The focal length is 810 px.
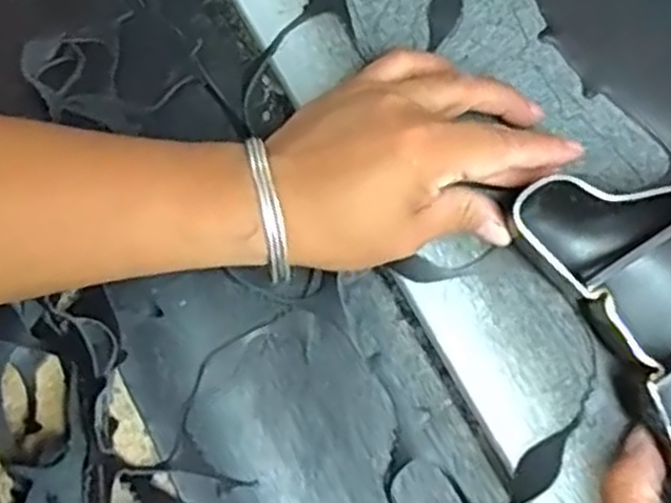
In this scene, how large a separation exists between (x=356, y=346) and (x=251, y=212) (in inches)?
4.51

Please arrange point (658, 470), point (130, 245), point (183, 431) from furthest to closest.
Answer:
point (183, 431)
point (658, 470)
point (130, 245)

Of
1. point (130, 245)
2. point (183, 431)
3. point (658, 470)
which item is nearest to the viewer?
point (130, 245)

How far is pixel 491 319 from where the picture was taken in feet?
1.269

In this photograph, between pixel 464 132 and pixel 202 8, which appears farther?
pixel 202 8

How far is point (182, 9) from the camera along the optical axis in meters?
0.422

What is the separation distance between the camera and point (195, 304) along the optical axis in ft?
1.343

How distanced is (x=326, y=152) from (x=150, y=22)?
15.6 cm

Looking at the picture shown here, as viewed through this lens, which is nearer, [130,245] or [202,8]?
[130,245]

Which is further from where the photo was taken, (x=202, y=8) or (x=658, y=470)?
(x=202, y=8)

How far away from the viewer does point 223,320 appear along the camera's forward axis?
1.350ft

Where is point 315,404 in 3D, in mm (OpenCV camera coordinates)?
(-11, 73, 413)

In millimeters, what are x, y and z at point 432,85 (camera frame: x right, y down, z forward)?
(43, -75, 358)

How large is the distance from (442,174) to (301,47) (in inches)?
4.19

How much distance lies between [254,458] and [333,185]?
152mm

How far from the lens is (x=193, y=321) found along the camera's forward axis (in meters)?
0.407

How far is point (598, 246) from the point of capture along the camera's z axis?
0.384 metres

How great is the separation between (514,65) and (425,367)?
0.156 m

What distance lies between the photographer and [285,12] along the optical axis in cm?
39.2

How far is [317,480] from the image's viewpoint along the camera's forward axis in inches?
16.03

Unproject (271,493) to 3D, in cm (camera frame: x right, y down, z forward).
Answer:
(-3.1, 11.2, 40.2)

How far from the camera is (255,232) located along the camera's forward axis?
0.334 metres

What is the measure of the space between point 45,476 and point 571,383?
0.774 ft
